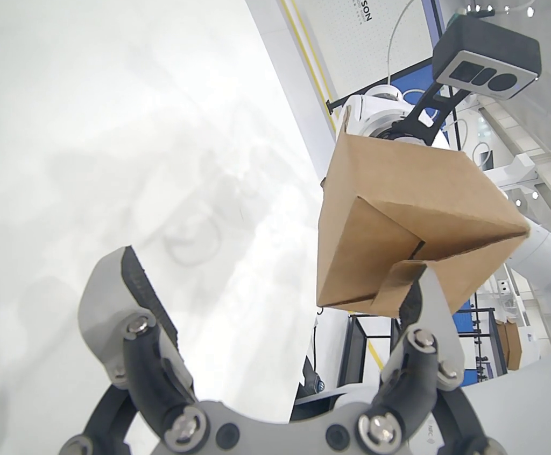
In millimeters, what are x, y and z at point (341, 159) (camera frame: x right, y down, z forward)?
(38, -40, 153)

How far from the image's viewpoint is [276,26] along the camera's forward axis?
7.156 feet

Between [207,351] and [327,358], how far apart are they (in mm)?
1750

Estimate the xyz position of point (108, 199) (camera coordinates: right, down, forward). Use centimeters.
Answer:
(-14.9, -2.5, 23.5)

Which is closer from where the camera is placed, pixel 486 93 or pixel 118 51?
pixel 486 93

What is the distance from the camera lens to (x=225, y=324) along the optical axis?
320 millimetres

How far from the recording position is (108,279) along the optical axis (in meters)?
0.089

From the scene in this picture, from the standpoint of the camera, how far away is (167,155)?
0.986 ft

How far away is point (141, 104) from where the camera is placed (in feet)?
0.936

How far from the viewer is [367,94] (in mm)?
355

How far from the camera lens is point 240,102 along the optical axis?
44.8cm

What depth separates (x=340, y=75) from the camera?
2677 millimetres

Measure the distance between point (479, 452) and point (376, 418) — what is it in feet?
0.099

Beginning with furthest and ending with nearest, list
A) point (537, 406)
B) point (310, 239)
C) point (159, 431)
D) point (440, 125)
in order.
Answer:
point (310, 239) > point (537, 406) > point (440, 125) > point (159, 431)

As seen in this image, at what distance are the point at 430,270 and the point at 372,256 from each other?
0.026 m

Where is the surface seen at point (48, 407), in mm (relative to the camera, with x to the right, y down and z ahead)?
(-158, 123, 160)

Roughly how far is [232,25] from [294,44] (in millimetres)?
2372

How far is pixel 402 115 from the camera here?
0.275 m

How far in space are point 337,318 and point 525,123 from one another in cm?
552.7

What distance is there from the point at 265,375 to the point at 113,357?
34.3 centimetres

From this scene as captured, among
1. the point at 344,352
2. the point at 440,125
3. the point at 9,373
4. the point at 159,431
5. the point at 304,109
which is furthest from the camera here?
the point at 304,109

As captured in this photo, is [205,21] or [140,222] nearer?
[140,222]

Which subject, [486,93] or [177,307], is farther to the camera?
[177,307]
